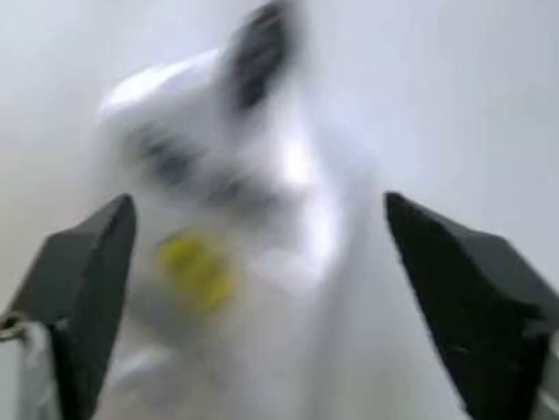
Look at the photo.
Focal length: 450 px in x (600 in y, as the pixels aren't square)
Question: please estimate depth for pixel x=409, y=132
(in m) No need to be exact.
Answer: 0.49

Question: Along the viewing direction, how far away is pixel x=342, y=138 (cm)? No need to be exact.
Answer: 51

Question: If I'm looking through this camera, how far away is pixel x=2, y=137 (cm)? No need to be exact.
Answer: 69

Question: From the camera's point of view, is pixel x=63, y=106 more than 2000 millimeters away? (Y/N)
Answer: N

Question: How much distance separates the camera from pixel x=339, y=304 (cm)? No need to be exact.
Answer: 50

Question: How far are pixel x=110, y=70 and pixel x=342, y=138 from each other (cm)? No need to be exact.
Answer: 35

